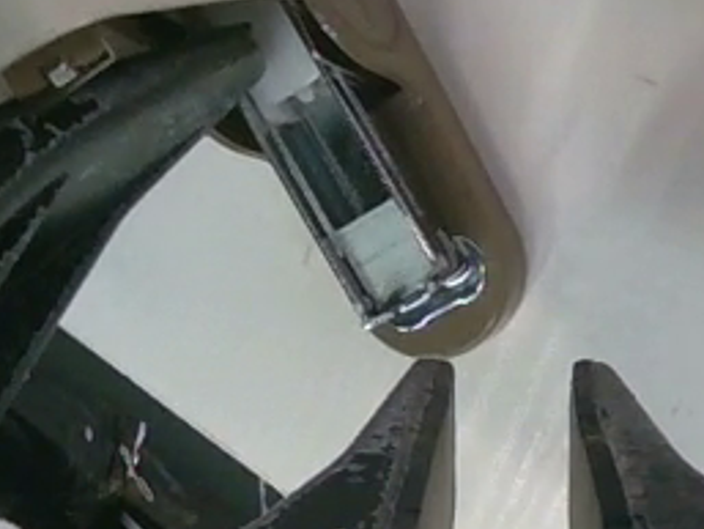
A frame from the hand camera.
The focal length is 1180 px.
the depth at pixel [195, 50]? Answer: 6.0in
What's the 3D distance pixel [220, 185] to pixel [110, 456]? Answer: 2.8in
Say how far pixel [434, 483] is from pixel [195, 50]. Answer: 2.7in
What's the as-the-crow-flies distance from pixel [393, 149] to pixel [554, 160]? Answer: 0.9in
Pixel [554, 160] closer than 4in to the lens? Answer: no
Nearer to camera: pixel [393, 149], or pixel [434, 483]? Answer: pixel [434, 483]
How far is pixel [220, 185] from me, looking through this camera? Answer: 8.1in
